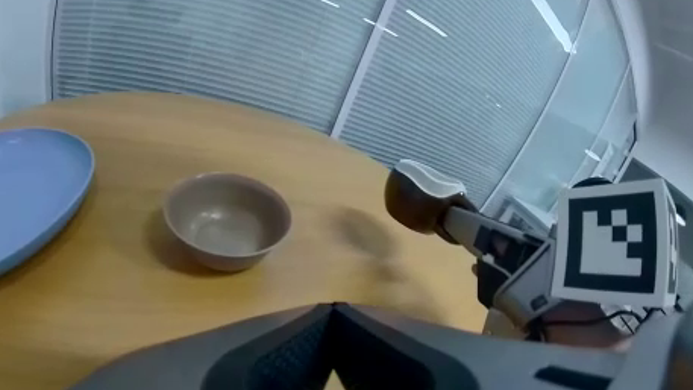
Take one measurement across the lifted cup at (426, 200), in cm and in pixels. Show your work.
Real size: about 7.3 cm
Opposite edges: (412, 230), (440, 173)
Size in pixels = sqrt((440 - 412)^2 + (230 - 173)^2) = 64 px
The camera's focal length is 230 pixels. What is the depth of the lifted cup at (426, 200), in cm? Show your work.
Depth = focal length * real size / size in pixels = 230 * 7.3 / 64 = 26.2 cm
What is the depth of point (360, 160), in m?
0.588
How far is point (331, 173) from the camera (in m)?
0.449
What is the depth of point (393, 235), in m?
0.344
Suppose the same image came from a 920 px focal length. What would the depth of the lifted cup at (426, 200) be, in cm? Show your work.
Depth = focal length * real size / size in pixels = 920 * 7.3 / 64 = 104.9 cm
